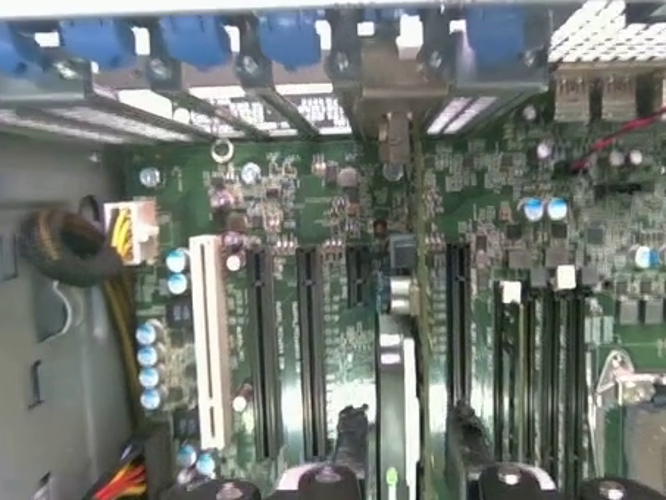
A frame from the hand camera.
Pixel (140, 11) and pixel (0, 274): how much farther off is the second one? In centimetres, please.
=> 9
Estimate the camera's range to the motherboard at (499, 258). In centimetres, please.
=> 24
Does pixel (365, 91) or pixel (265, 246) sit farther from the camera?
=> pixel (265, 246)
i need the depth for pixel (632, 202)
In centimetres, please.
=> 23
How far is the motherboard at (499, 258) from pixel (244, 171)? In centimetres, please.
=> 11
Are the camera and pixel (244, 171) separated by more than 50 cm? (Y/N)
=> N
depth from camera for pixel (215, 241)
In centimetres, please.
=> 23
